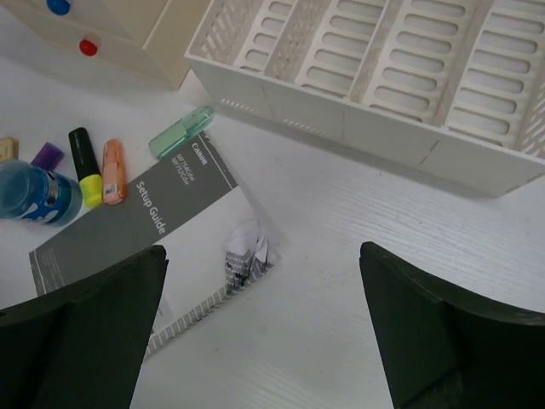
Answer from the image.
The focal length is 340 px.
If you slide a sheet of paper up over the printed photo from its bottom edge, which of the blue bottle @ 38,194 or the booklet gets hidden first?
the booklet

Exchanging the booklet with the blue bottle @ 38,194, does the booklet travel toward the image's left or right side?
left

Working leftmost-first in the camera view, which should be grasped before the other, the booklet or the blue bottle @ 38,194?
the blue bottle

